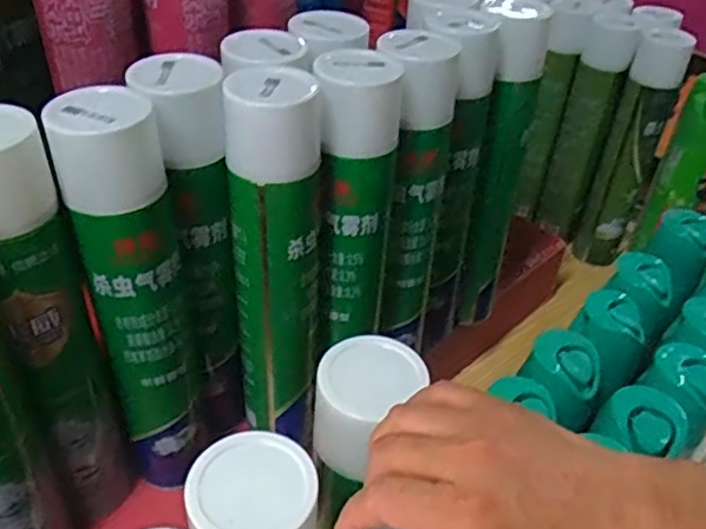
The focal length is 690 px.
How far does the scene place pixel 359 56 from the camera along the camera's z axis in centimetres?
49.1

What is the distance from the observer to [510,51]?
1.937ft

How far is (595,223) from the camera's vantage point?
40.43 inches

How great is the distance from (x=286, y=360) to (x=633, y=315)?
0.28 meters

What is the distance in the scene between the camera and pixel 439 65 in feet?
1.66

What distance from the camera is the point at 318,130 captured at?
46.5cm

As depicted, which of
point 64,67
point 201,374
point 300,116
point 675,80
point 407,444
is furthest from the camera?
point 675,80

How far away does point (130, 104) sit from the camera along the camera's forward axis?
41.4 centimetres

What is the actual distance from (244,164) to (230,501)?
219 mm

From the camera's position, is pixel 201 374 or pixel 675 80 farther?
pixel 675 80

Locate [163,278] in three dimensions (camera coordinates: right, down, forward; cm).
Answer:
(-12.9, 0.9, 46.7)

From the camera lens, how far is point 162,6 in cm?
50.4

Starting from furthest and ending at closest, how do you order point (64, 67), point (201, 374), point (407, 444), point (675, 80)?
point (675, 80)
point (201, 374)
point (64, 67)
point (407, 444)

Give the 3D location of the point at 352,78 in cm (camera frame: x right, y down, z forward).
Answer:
(0.0, -12.8, 47.1)

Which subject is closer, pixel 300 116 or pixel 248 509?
pixel 248 509

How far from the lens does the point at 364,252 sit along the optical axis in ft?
1.78

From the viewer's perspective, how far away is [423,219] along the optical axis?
0.59m

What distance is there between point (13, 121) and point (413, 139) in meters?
0.28

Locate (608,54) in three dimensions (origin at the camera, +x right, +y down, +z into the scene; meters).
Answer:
(0.333, -0.273, 0.894)

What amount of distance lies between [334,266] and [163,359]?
5.82 inches

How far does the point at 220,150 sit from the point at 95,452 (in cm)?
26.8

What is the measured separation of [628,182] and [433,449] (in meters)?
0.78
